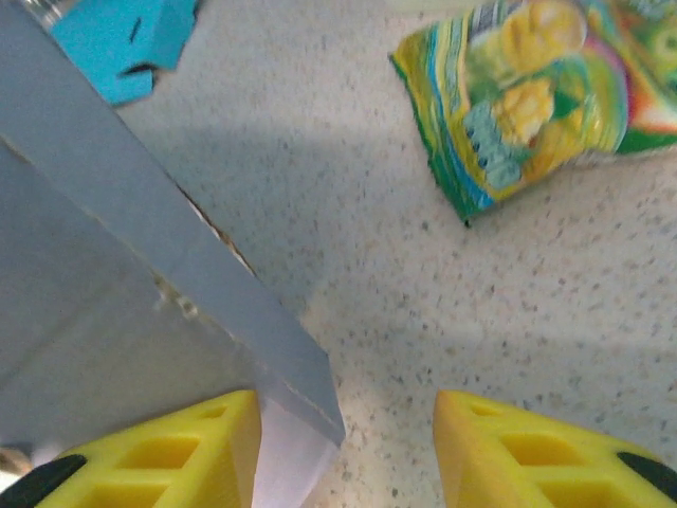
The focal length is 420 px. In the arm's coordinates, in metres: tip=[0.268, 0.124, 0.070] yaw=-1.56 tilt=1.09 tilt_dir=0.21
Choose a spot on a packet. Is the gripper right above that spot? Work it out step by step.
Packet: at (523, 87)
Spot straight below the gripper: (410, 454)
Offset right in the picture ≈ 0.066 m
Offset up in the picture ≈ 0.118 m
Picture right, in the arm's axes = (cos(yaw), sin(yaw)) = (cos(-1.56), sin(-1.56)) = (0.011, -1.000)
Picture up, in the arm's axes = (-sin(yaw), cos(yaw)) = (1.000, 0.011)
Move = offset right * picture right + offset up * picture up = 0.066 * (0.011, -1.000) + 0.118 * (1.000, 0.011) = (0.119, -0.065) m
Goal = tip + move = (0.268, 0.124) + (0.119, -0.065) = (0.387, 0.059) m
Distance to move = sqrt(0.119^2 + (-0.065)^2) = 0.136 m
Lined up (within 0.02 m)? 0.136 >= 0.02, so no
